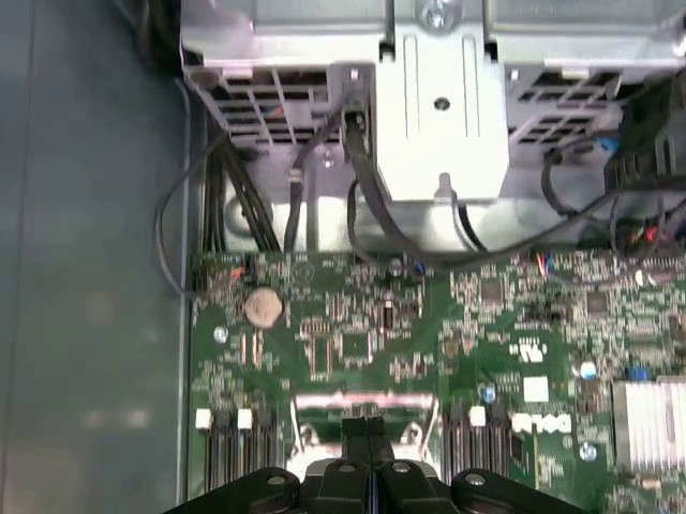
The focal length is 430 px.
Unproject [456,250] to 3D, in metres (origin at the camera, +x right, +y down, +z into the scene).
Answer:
(0.066, -0.007, 0.245)

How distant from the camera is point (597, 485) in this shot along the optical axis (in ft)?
0.727

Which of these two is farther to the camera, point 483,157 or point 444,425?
point 444,425

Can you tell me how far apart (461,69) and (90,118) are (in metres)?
0.133

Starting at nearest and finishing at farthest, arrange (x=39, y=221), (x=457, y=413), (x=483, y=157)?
(x=39, y=221), (x=483, y=157), (x=457, y=413)

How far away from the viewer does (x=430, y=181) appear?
15.3 centimetres

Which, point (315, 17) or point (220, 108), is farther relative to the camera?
point (220, 108)

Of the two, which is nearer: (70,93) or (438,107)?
(70,93)

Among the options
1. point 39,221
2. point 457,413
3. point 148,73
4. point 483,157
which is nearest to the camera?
point 39,221

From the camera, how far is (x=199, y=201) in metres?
0.248

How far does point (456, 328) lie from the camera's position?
0.752ft

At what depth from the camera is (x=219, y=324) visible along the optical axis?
229mm

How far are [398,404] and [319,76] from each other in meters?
0.165

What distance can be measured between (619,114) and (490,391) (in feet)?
0.495

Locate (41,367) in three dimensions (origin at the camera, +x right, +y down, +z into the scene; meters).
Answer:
(-0.083, 0.030, 0.117)

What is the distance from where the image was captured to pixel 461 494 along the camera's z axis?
0.340ft

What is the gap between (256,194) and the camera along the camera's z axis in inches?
9.59

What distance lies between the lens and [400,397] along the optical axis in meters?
0.226

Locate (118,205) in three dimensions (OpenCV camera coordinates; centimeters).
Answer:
(-8.5, -2.1, 16.1)

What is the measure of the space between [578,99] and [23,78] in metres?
0.210

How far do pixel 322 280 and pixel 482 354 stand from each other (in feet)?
0.313

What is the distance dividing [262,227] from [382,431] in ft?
0.464

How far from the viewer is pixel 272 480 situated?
0.103 metres
